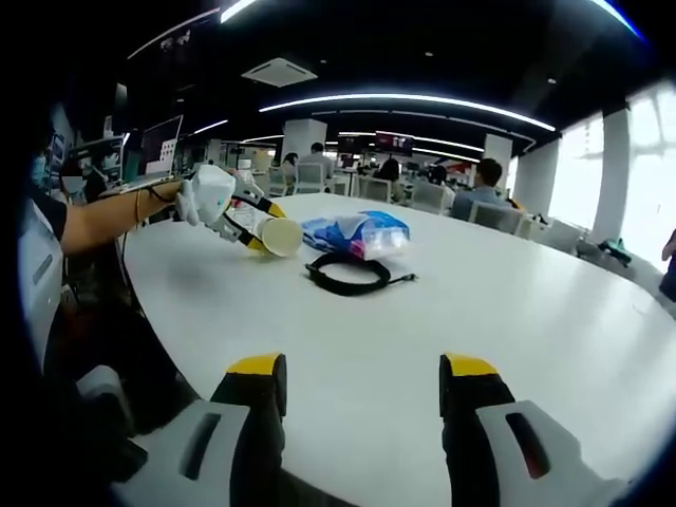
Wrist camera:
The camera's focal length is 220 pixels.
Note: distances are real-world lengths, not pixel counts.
Straight-line distance, pixel [420, 354] to pixel [262, 200]: 33.5 centimeters.
For pixel [397, 194] versus pixel [509, 368], closer to the camera is pixel [509, 368].
The real-world distance between pixel [509, 368] and pixel [368, 182] is approximately 273.0 centimeters.
When pixel [430, 269] and pixel [262, 200] are compared by distance to the camera, the closer is pixel [262, 200].
Behind pixel [420, 354], at a greater camera distance, sits pixel [368, 182], by 248.5 centimeters.
